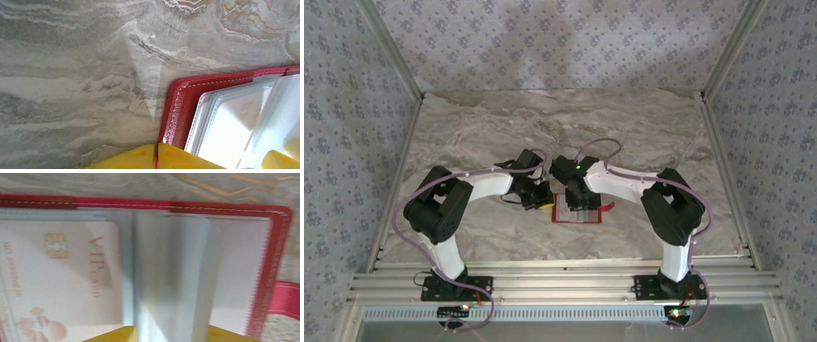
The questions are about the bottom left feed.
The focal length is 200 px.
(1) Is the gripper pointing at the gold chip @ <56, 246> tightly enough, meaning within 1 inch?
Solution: No.
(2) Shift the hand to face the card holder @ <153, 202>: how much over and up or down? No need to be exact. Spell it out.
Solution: Zero inches left and two inches up.
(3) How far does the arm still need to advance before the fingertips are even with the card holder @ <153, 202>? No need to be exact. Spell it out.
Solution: One inch.
